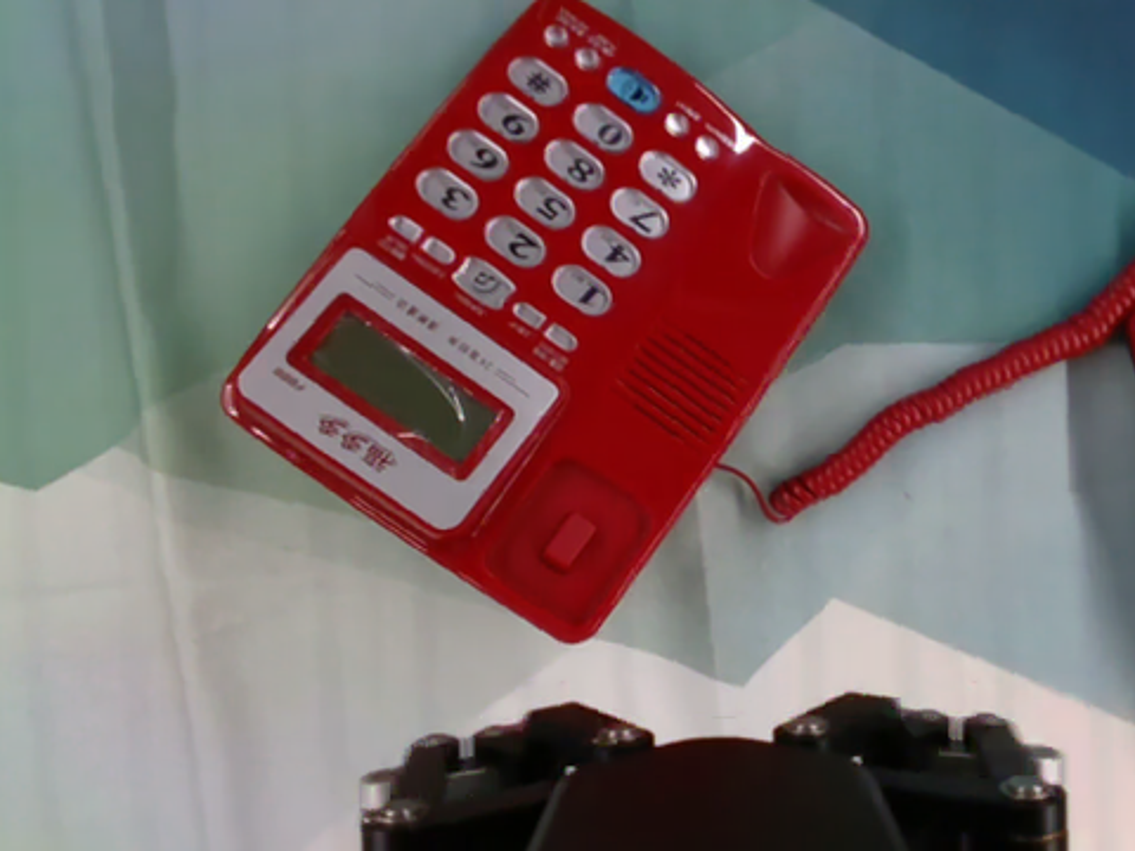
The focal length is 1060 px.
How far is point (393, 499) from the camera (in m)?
0.374
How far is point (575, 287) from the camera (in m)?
0.385
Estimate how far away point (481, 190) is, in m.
0.381
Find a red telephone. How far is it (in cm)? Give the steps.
Pixel: (509, 367)
Opposite edges: (393, 531), (706, 92)
Apparent span = sqrt((706 - 393)^2 + (531 - 92)^2) = 539 px
Actual span: about 19.5 cm
Distance = focal length * actual span / apparent span = 1060 * 19.5 / 539 = 38.3 cm
